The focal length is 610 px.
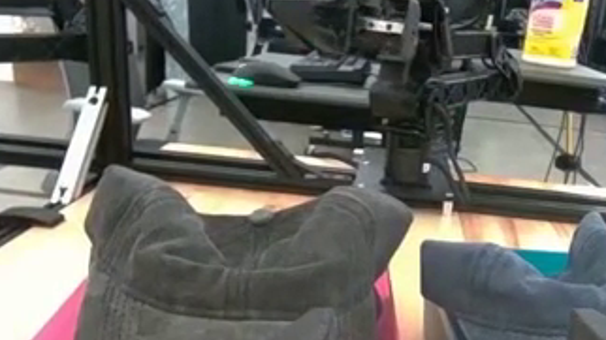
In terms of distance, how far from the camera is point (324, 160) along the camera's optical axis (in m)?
0.87

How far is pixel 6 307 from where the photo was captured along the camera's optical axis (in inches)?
19.28

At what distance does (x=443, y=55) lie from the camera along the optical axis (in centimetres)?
69.7

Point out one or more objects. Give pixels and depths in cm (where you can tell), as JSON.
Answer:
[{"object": "dark hat", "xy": [226, 303]}, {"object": "blue-grey hat", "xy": [535, 312], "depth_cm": 30.9}]

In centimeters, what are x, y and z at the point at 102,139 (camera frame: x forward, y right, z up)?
(79.6, -23.8, 3.4)

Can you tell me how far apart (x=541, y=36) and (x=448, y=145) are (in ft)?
1.69

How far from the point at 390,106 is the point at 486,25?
214 millimetres

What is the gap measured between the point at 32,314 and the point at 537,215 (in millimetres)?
551

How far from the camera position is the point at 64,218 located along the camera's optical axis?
654 millimetres

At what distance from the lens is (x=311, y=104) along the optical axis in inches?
43.21

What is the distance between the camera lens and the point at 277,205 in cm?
73.5

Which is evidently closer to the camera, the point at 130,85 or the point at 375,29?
the point at 375,29

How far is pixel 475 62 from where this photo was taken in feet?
2.67

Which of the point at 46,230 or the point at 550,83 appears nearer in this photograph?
the point at 46,230

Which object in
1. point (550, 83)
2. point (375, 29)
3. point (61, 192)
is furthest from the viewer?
point (550, 83)

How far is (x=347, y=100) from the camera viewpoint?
1090mm

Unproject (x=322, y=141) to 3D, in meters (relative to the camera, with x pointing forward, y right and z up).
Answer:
(1.093, 0.039, 0.048)

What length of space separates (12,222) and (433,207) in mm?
454
